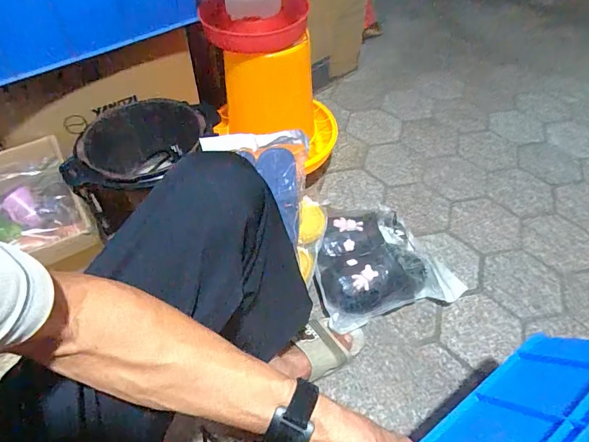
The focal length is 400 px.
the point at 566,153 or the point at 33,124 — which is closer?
the point at 33,124

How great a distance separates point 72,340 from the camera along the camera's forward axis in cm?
29.4

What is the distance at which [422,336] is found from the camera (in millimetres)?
835

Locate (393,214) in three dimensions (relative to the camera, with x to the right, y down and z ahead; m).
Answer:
(0.230, -0.014, 0.931)

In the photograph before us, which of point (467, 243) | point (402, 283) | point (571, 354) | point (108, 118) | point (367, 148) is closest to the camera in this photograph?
point (571, 354)

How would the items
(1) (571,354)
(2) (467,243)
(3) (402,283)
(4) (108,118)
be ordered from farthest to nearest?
(2) (467,243), (4) (108,118), (3) (402,283), (1) (571,354)

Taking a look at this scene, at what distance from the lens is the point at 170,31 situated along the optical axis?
0.84 meters

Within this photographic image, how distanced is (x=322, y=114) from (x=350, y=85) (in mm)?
376

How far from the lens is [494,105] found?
1.35 meters

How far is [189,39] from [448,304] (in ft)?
2.65

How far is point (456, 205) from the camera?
106.2cm

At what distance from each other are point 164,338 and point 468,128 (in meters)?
1.22

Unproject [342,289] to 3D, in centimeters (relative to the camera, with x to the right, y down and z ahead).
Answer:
(9.1, 13.1, 76.4)

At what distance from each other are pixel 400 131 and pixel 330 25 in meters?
0.38

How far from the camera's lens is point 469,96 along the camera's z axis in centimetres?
136.0

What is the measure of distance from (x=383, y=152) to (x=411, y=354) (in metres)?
0.63

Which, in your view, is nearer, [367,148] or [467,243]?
[467,243]

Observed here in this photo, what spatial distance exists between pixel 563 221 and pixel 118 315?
1.10m

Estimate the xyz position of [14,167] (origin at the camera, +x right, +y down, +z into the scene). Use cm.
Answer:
(-60.8, -11.6, 86.5)

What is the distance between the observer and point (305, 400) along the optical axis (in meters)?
0.34

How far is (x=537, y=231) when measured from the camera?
1.01 meters

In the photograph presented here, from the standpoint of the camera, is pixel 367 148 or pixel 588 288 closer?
pixel 588 288

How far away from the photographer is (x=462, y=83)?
140.4 centimetres
